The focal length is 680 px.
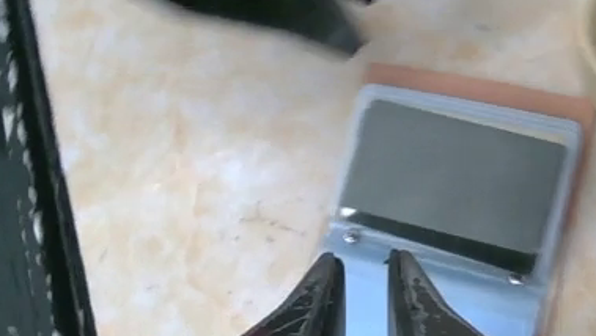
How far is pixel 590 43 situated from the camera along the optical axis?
25.2 cm

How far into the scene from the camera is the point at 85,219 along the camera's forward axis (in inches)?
13.50

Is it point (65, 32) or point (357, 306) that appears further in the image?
point (65, 32)

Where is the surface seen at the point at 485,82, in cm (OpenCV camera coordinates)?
(8.5, -3.9, 29.9)

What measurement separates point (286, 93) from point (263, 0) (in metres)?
0.082

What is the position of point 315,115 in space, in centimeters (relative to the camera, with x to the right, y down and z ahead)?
(0.9, -2.5, 32.1)

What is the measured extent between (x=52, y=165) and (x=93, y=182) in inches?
1.04

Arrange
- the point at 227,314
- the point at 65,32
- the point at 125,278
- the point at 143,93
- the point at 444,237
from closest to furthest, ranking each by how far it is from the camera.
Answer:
the point at 444,237 < the point at 227,314 < the point at 125,278 < the point at 143,93 < the point at 65,32

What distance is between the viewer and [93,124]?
360 mm

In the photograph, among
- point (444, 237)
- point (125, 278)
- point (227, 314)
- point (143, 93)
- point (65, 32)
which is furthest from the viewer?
point (65, 32)

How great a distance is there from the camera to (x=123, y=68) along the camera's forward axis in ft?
1.199

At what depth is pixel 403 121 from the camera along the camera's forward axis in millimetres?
285

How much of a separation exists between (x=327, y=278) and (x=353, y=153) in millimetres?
167

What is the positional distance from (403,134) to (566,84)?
0.077m

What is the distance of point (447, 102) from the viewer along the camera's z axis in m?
0.284

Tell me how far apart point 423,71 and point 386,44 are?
0.078 ft

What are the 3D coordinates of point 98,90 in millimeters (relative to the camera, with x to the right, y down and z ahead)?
(-101, -40, 366)

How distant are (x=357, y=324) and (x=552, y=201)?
92 millimetres

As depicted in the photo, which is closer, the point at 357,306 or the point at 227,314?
the point at 357,306

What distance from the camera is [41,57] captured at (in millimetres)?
385

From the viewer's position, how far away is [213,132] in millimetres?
336

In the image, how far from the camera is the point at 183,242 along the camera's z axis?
1.056ft
